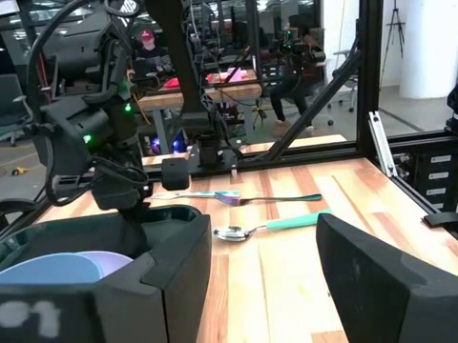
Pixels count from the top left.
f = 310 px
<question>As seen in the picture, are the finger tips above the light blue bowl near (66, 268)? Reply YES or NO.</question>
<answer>YES.</answer>
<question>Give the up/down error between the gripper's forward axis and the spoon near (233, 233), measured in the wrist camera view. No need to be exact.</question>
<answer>That's 8 in down, gripper frame.</answer>
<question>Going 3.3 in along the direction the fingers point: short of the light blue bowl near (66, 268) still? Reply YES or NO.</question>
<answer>YES</answer>
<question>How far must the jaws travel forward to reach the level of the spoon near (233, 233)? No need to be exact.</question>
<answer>Roughly 13 in ahead of the tips.</answer>
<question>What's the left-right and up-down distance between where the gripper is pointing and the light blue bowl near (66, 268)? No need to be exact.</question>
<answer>Roughly 8 in to the left and 7 in down.</answer>
